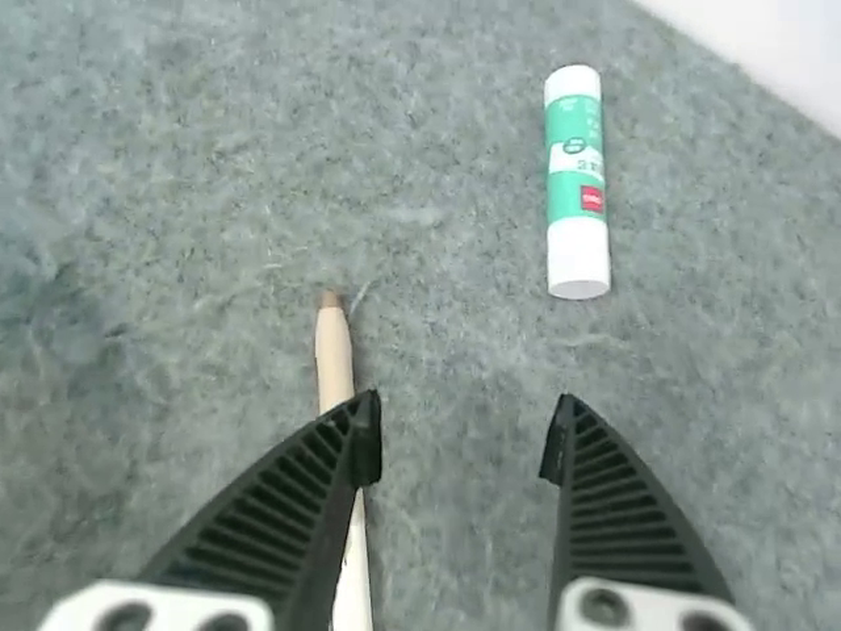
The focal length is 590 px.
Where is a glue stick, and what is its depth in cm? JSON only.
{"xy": [577, 186], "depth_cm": 20.2}
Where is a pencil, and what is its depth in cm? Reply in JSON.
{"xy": [337, 349], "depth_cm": 18.2}
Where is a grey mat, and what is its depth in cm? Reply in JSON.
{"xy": [158, 159], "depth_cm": 20.1}
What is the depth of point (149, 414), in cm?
17.7
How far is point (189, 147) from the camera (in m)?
0.204
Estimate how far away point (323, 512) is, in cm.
9.9
